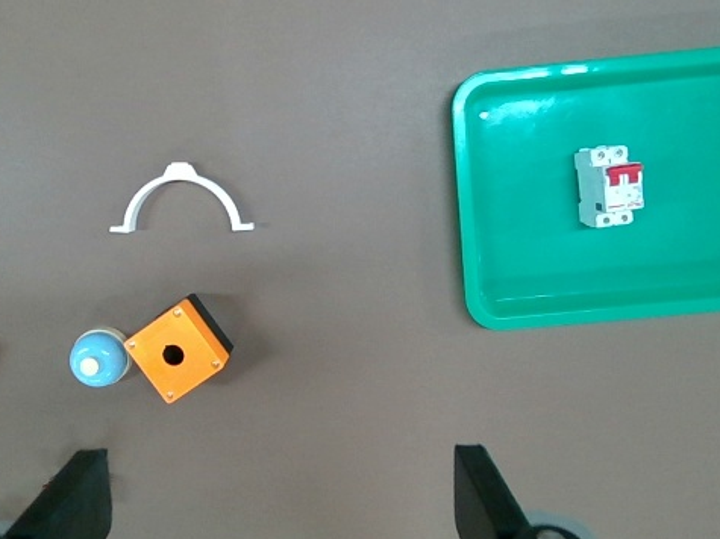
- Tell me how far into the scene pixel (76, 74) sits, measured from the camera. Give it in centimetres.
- The depth is 58.7 cm.
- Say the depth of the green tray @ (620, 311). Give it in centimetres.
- 62.4 cm.
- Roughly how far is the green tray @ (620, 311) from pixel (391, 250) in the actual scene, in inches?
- Around 9.6 in.
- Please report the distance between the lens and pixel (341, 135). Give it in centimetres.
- 60.9 cm from the camera.
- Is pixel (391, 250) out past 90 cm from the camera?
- no
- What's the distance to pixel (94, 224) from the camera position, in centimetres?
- It's roughly 61.4 cm from the lens.
